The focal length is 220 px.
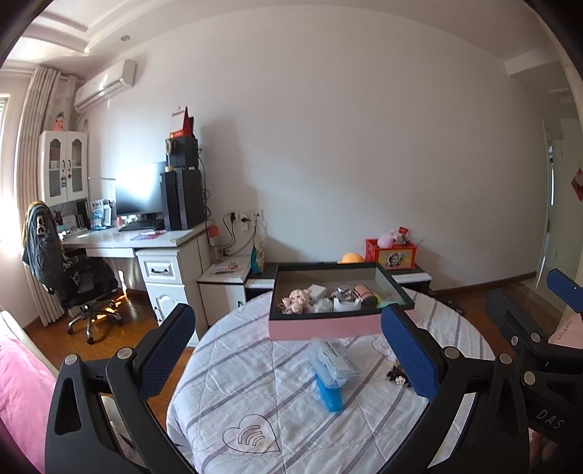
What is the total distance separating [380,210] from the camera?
1495mm

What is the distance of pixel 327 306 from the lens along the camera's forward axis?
1.353ft

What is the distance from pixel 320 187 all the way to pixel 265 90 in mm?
812

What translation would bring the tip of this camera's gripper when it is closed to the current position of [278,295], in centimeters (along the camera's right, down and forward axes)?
(-1.8, 9.7, 39.3)

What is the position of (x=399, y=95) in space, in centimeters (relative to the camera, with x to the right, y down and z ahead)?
(85.0, -108.2, 127.2)

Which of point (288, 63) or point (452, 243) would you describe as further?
point (452, 243)

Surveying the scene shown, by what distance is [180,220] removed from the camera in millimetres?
1247

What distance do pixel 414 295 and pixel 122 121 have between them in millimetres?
2357

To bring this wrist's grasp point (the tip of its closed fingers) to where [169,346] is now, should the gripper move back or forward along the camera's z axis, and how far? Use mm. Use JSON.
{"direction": "back", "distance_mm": 53}

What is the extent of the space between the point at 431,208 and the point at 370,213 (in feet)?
1.756

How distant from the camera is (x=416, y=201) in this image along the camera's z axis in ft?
4.792

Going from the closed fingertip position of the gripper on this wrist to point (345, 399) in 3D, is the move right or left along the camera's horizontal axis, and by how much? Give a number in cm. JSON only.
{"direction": "right", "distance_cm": 8.1}

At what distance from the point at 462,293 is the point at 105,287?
307.1 centimetres

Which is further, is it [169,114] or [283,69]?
[169,114]

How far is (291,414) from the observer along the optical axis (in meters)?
0.225

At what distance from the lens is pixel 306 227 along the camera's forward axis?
1.549 m

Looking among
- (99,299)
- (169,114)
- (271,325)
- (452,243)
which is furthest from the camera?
(452,243)

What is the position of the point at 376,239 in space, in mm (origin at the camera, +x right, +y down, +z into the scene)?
(649, -1, 1535)

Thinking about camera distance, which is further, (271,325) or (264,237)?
(264,237)

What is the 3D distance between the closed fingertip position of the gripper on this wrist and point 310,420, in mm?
211

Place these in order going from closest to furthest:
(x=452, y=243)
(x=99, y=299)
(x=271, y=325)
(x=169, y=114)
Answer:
(x=271, y=325) → (x=99, y=299) → (x=169, y=114) → (x=452, y=243)

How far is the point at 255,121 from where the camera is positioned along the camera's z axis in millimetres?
1392

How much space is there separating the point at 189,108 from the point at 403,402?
75.12 inches

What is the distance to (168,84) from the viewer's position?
132.7 centimetres

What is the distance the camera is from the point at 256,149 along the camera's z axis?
143.9 cm

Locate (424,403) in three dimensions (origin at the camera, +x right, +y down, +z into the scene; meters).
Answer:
(0.191, 0.226, 0.203)

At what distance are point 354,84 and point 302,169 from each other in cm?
77.5
